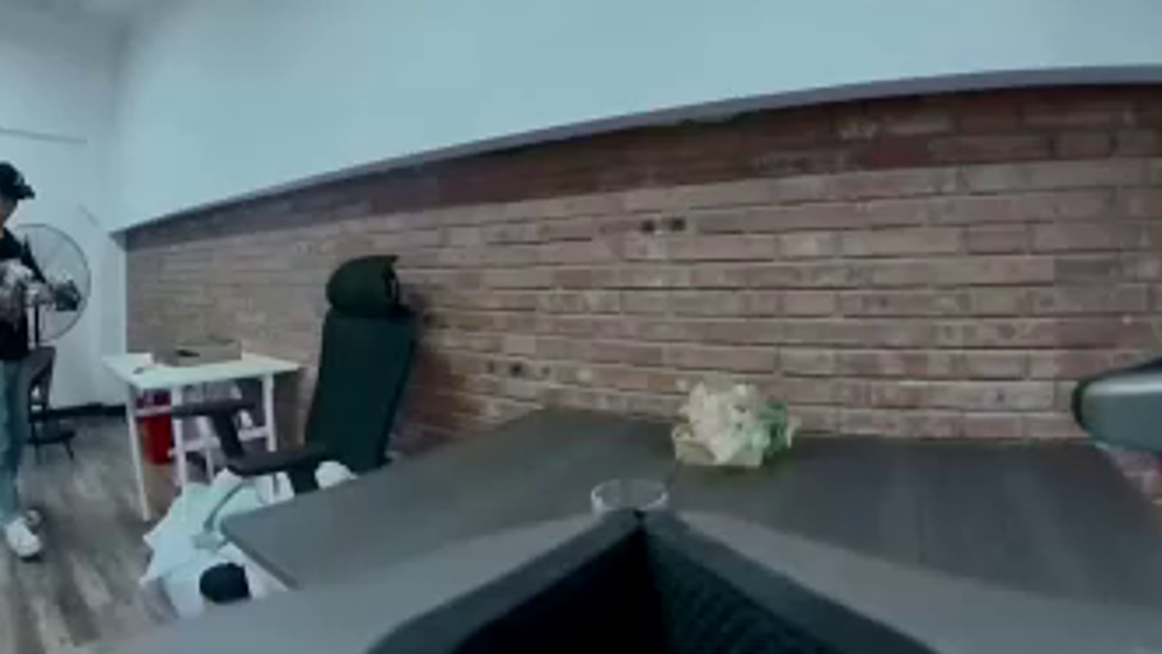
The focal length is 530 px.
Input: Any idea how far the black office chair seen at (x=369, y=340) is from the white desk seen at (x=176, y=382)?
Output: 0.800m
